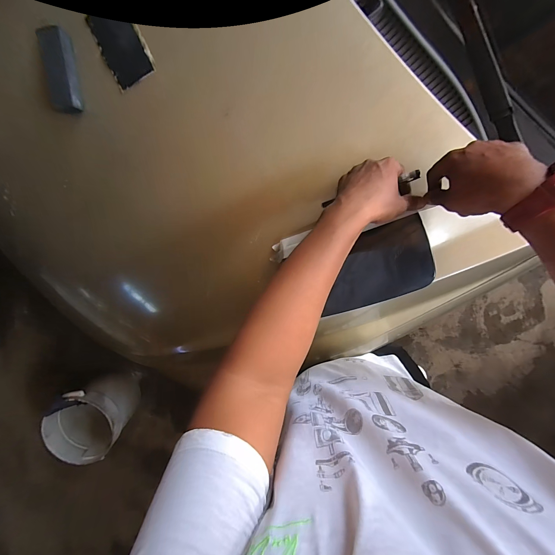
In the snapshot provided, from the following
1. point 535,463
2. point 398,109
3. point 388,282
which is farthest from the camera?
point 388,282

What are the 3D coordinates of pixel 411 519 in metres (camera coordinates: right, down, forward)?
(0.094, 0.170, 0.187)

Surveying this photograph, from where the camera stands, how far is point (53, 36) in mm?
413

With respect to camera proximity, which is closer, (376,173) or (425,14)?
(376,173)

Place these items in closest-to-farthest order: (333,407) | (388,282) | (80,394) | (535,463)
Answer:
(535,463), (333,407), (388,282), (80,394)

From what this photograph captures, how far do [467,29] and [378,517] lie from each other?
59.3 cm

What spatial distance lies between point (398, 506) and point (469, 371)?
62.07 inches

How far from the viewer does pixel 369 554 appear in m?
0.15

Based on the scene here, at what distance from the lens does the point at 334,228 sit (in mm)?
307

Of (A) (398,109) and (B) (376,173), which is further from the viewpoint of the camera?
(A) (398,109)

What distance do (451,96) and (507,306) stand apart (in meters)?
1.44

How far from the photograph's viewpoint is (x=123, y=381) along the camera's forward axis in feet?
4.29

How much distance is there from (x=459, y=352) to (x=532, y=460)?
4.701 ft

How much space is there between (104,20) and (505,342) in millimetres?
1940

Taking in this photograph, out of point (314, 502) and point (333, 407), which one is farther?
point (333, 407)

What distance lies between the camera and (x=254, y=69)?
0.43 m

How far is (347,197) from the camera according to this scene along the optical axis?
329 millimetres

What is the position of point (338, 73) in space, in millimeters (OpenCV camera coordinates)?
(92, -308, 402)

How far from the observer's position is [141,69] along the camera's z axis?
0.42 meters

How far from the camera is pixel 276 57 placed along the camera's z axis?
0.42 m

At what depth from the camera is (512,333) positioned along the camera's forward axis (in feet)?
4.62

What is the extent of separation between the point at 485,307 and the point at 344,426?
150.3 cm

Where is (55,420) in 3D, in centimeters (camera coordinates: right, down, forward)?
(-99.0, 63.7, 118.8)
